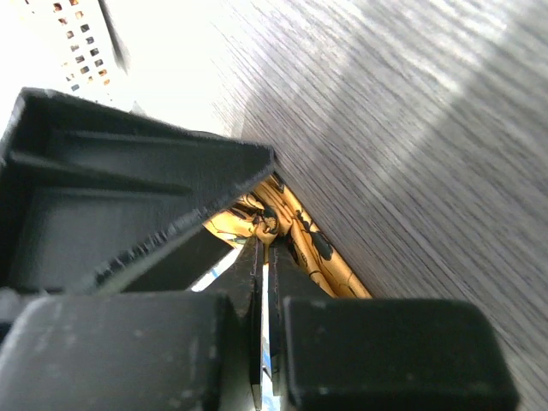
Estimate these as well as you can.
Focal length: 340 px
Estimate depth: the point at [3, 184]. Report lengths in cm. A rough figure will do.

around 9 cm

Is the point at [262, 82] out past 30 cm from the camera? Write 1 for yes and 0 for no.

0

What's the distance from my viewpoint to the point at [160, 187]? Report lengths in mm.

around 110 mm

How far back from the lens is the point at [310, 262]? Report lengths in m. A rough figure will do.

around 0.13 m

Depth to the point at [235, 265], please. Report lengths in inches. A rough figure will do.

around 4 in

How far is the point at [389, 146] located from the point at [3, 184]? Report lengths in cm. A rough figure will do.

around 10 cm

